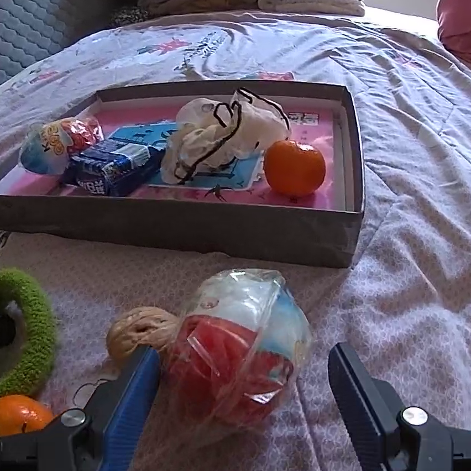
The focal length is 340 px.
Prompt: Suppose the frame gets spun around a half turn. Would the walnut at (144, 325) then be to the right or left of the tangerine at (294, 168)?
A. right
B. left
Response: A

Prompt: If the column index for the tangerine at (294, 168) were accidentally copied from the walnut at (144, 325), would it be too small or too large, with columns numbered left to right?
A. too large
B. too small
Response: B

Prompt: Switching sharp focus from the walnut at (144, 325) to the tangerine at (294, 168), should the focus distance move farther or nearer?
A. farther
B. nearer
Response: A

